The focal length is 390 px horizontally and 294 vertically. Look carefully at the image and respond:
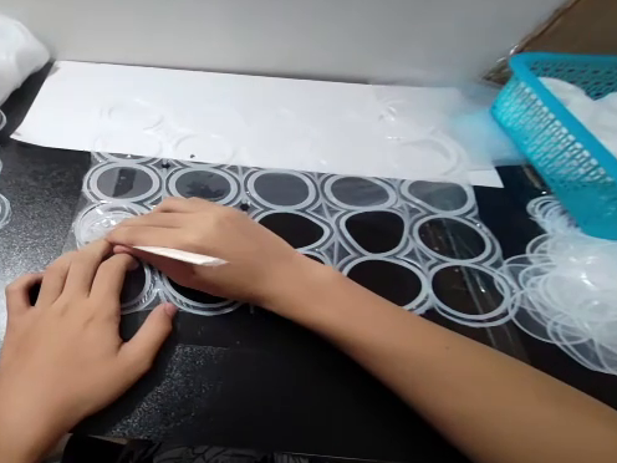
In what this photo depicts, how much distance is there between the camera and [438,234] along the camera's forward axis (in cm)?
41.0

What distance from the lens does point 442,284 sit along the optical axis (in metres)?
0.377

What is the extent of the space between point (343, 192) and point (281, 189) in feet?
0.190

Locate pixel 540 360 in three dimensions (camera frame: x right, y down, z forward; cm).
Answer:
(15.5, 12.8, 36.9)

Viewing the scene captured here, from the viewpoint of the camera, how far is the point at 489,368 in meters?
0.266

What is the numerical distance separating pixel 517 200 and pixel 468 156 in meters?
0.074

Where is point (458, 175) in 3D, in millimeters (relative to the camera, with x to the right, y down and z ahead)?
(128, -69, 465)

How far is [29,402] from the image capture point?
162 mm

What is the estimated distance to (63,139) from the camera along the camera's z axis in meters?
0.328

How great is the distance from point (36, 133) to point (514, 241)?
48.3cm

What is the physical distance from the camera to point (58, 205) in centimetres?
28.8

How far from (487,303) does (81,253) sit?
1.032 feet

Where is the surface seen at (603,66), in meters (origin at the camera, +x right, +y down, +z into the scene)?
(0.267, -0.217, 0.553)

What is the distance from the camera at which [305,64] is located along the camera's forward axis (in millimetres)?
483

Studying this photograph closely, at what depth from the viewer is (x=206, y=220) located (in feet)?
0.797

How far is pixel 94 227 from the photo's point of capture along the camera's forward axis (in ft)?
0.926
